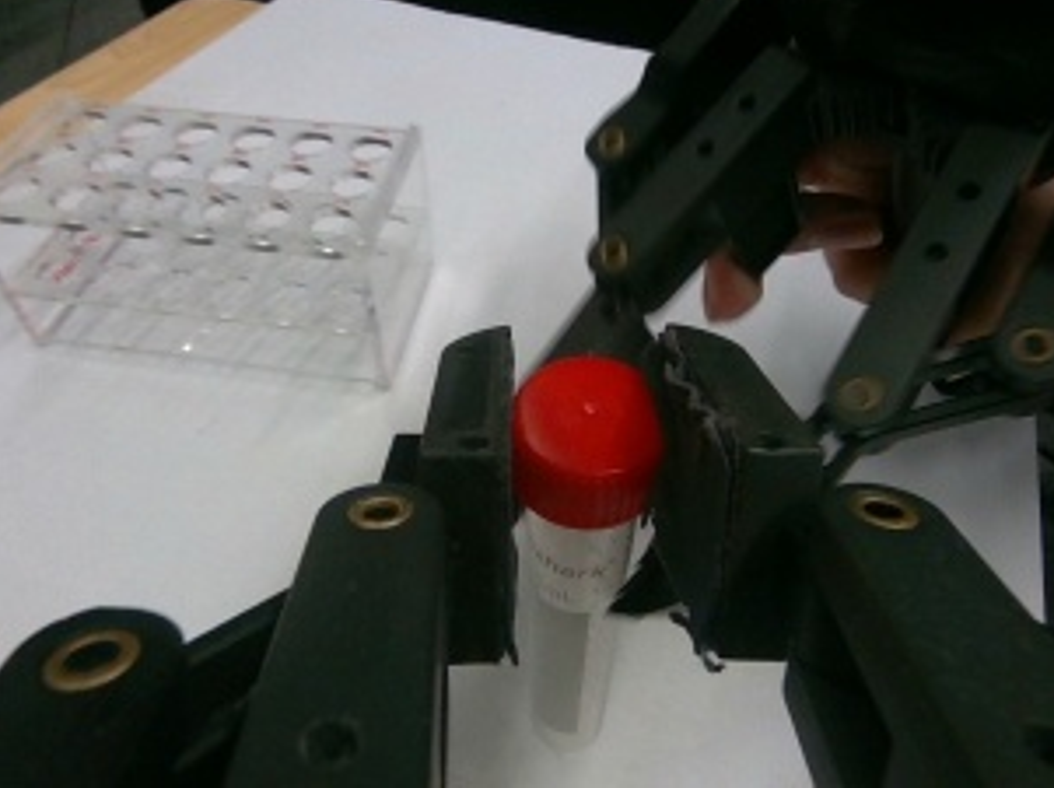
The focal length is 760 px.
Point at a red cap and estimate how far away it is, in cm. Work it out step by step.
Pixel: (590, 446)
Edge pixels: (588, 358), (588, 527)
Size in the image = 527 − 358 = 169 px
Actual size ≈ 2.1 cm
Depth = focal length × actual size ÷ size in the image = 760 × 2.1 ÷ 169 = 9.4 cm
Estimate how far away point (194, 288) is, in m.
0.28
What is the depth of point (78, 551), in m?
0.26
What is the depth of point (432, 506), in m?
0.07
